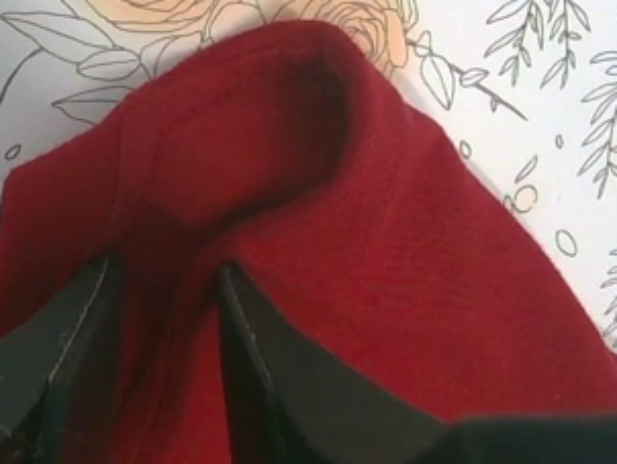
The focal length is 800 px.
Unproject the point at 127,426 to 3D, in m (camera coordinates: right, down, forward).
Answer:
(-0.035, 0.037, 0.153)

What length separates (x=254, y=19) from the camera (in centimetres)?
14.4

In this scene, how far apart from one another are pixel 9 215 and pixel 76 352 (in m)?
0.049

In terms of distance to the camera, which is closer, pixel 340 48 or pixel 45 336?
pixel 45 336

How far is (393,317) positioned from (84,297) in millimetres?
72

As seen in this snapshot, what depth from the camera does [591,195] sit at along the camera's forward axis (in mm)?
187

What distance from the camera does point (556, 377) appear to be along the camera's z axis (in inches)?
7.43

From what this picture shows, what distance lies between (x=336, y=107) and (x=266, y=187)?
0.77 inches

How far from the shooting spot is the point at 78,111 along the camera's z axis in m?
0.136

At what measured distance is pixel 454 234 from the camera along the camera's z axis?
0.168m

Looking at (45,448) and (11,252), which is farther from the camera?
(11,252)

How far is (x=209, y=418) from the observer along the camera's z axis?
15.7cm

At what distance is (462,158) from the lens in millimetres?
171

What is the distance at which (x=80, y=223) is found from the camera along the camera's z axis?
138 millimetres

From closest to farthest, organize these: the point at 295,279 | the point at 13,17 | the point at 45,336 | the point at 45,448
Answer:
the point at 45,448, the point at 45,336, the point at 13,17, the point at 295,279

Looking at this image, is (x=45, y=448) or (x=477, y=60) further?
(x=477, y=60)

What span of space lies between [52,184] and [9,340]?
43 mm

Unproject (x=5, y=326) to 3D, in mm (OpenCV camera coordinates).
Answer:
(-55, 17, 140)

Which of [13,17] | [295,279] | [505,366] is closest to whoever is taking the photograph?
[13,17]

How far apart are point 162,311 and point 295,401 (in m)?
0.071

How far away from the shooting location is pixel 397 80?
15.9cm

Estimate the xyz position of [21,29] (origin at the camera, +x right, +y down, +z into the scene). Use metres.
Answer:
(-0.048, -0.034, 0.128)

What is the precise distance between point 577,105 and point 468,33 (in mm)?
31
